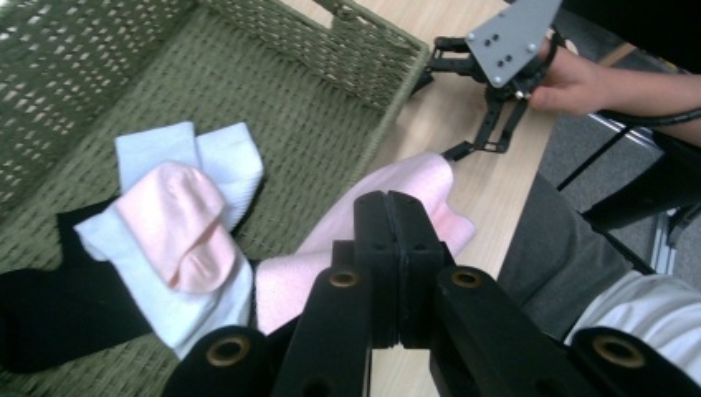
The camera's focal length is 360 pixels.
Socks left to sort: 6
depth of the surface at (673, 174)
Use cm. approximately 46.8 cm
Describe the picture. A black gripper is near a pink cloth at the edge of a green woven basket holding pink, pale blue and black items, while a person's hand holds another gripper nearby.
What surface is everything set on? It is set on a light wooden tabletop.
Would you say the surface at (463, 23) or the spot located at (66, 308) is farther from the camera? the surface at (463, 23)
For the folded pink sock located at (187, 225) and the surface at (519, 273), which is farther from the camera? the surface at (519, 273)
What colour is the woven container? Green
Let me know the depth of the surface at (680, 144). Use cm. approximately 41.0 cm
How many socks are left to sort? 6 socks
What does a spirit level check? Whether a surface is level
